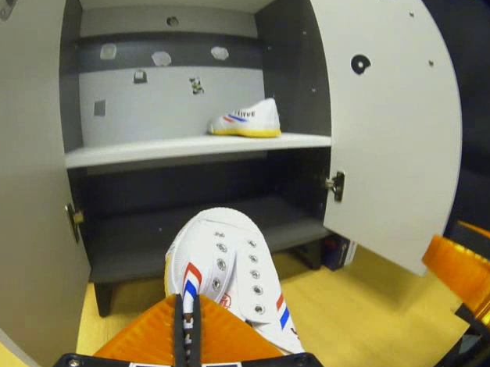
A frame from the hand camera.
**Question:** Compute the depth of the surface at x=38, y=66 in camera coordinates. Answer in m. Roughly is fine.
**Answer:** 0.16 metres

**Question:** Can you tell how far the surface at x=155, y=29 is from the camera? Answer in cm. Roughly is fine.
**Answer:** 47 centimetres

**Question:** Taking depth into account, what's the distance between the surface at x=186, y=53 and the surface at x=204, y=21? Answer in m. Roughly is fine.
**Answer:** 0.12 metres

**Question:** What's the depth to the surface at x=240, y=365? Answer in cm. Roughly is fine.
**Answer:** 6 centimetres

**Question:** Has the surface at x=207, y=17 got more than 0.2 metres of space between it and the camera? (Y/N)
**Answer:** Y

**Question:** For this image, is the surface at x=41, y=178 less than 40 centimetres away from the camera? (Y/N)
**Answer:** Y

